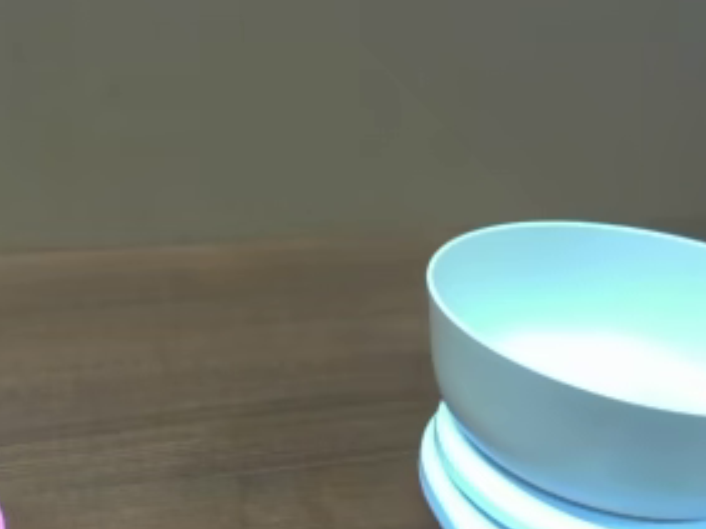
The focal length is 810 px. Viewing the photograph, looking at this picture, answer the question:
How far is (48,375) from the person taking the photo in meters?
0.433

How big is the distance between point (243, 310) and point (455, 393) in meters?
0.227

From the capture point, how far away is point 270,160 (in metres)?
0.617

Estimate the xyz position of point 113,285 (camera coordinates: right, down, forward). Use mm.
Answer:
(-165, 14, 542)

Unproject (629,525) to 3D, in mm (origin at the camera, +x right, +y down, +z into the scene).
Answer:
(101, 97, 316)

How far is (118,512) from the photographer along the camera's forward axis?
342 millimetres

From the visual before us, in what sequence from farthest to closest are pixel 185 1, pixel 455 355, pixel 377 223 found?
1. pixel 377 223
2. pixel 185 1
3. pixel 455 355

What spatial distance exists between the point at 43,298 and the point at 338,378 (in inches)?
8.17

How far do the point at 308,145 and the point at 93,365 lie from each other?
0.253 metres

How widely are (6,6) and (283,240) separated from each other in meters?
0.262

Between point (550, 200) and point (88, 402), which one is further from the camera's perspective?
point (550, 200)

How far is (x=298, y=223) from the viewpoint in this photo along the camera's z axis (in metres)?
0.644

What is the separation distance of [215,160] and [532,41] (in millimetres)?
250

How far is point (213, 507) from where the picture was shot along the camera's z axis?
1.161ft

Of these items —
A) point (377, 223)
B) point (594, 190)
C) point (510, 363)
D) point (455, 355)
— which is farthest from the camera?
point (594, 190)

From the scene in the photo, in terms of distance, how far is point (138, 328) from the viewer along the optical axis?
1.621 ft

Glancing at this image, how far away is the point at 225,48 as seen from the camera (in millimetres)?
571

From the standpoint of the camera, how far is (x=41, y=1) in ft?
1.697

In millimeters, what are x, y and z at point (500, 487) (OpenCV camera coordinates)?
(57, 89, 332)

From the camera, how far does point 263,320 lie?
51.8 cm

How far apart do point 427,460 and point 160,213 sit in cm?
31.9

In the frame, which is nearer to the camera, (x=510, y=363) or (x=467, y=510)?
(x=510, y=363)

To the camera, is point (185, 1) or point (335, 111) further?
point (335, 111)
